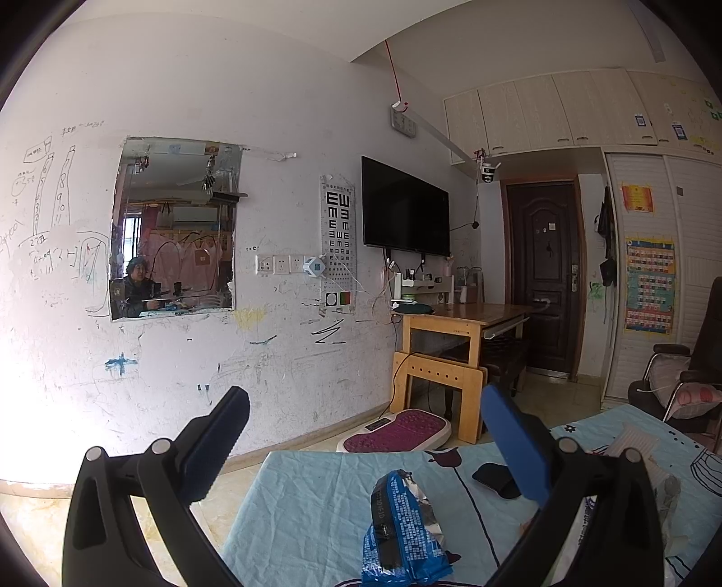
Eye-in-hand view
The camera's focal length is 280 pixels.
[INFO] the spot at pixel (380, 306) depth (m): 1.8
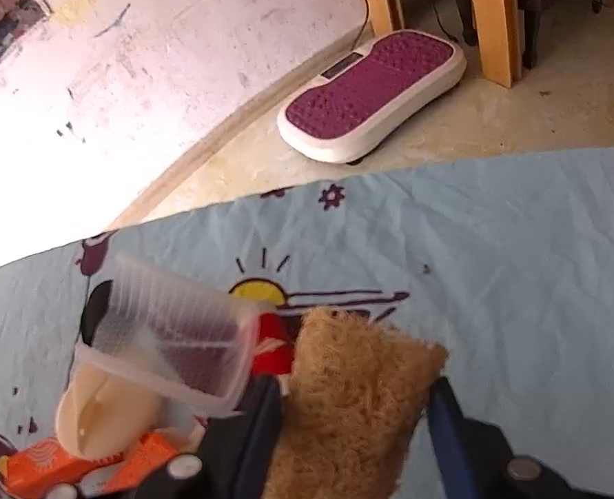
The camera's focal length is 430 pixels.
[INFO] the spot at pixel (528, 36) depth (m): 1.2
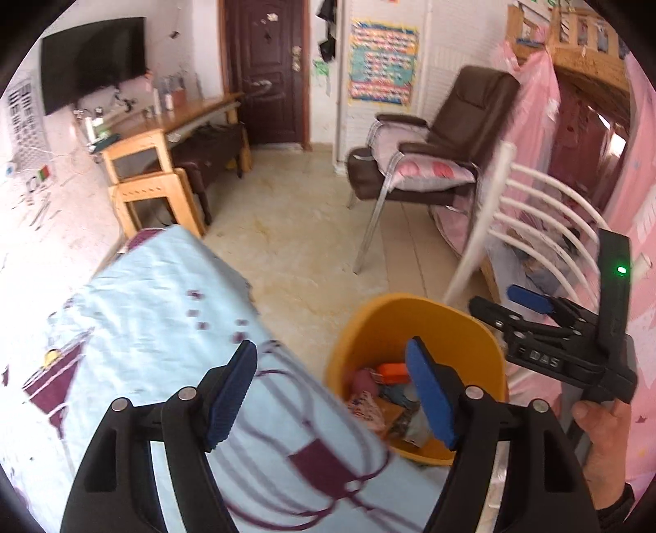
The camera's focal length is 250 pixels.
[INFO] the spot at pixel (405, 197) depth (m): 1.0
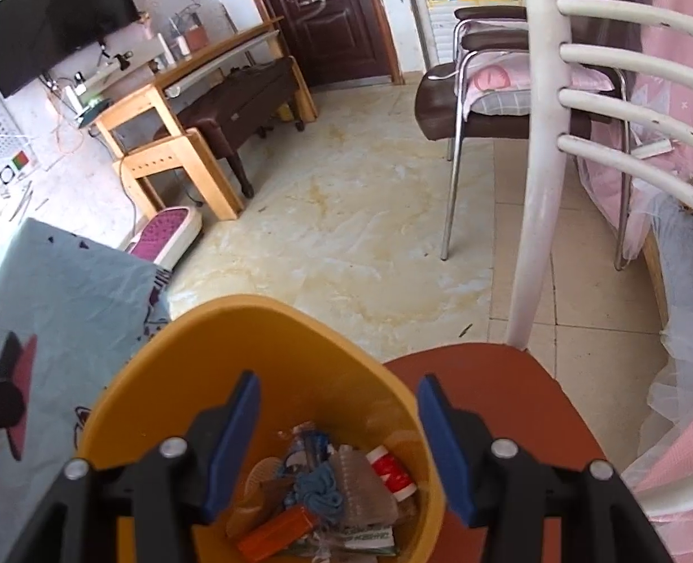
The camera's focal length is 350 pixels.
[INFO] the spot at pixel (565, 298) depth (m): 0.8
